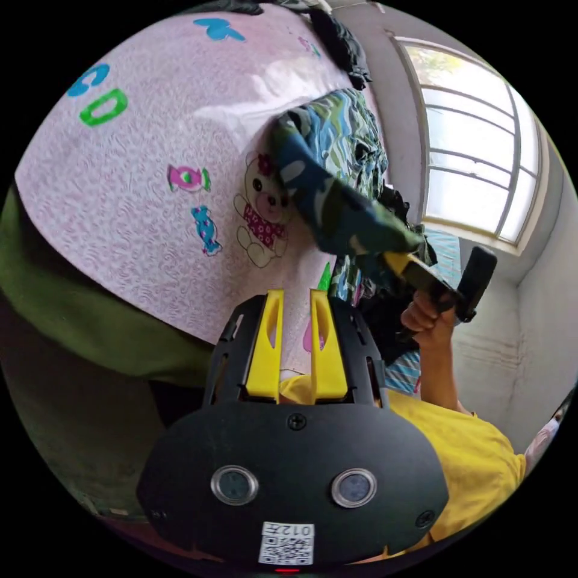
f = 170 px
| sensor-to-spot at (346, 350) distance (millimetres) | 77 |
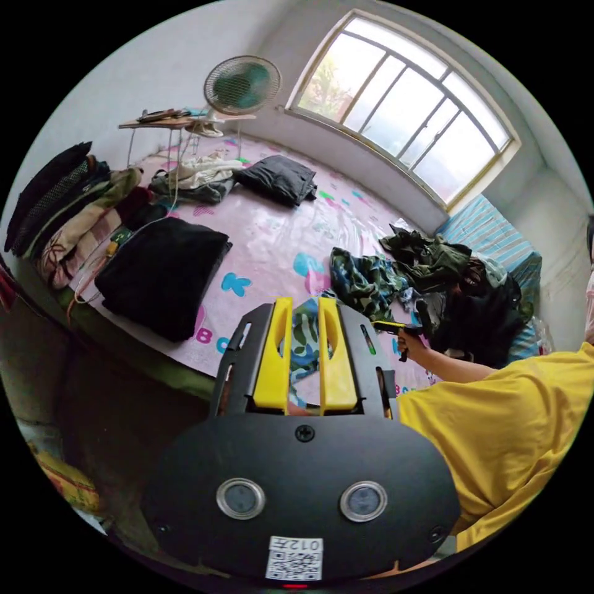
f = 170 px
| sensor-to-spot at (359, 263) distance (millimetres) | 730 |
